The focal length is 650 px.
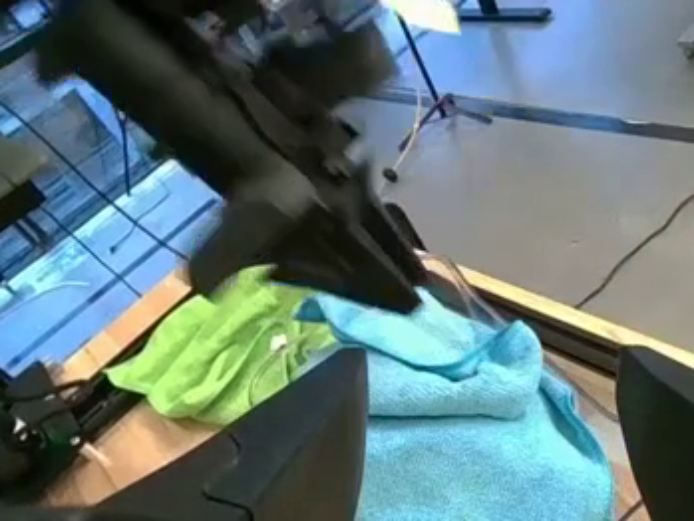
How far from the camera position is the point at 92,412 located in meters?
0.705

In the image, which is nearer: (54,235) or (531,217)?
(531,217)

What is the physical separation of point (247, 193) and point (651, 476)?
0.191 metres

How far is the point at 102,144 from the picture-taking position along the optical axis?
11.818 ft

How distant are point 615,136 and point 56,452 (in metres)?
1.980

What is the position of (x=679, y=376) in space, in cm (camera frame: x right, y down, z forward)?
(4.7, 1.6, 8.5)

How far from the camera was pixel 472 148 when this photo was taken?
97.90 inches

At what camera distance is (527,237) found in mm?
1948

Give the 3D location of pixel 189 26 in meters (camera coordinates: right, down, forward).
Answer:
(-0.065, -0.099, 0.285)

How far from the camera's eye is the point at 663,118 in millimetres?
2059

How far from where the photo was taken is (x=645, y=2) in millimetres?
2700

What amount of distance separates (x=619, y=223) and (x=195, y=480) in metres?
1.916

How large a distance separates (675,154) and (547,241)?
50.1cm

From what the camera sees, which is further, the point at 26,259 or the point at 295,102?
the point at 26,259

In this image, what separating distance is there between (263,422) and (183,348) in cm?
61.9

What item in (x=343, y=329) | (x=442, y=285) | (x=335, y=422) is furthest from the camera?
(x=442, y=285)

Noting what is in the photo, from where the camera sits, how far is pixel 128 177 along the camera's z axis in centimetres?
360.2

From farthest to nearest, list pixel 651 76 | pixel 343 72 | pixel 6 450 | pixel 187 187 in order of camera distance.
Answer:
pixel 187 187, pixel 651 76, pixel 6 450, pixel 343 72

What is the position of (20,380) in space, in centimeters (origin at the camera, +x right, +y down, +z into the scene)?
(-36.7, 13.8, 79.4)

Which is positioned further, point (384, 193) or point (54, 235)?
point (54, 235)

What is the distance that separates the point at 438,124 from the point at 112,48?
2589 millimetres

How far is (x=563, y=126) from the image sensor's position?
230.3cm

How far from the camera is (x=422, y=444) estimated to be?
32.6 centimetres
